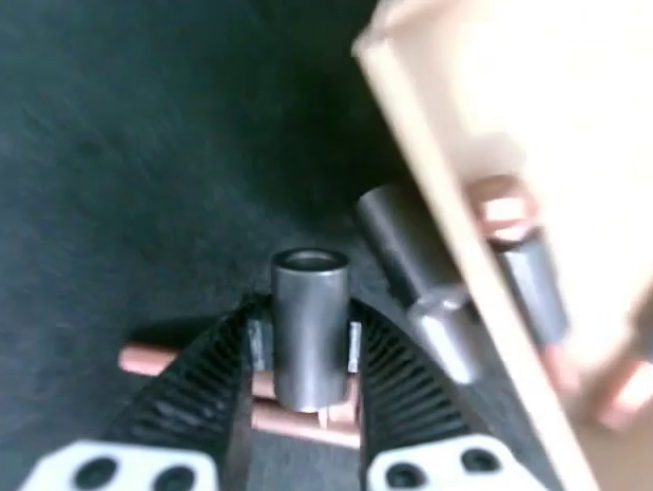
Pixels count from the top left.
the cardboard box near (x=433, y=191) camera range ... 110 mm
the copper bolt near (x=147, y=359) vs the grey sleeve near (x=310, y=353) nearer ... The grey sleeve
the surface at (x=92, y=371) compared to the surface at (x=552, y=421), nearer ... The surface at (x=552, y=421)
the surface at (x=555, y=51) z distance from camera ... 126 mm
viewer distance to the surface at (x=30, y=185) ... 141 mm
the surface at (x=324, y=238) z distance from camera ... 148 mm
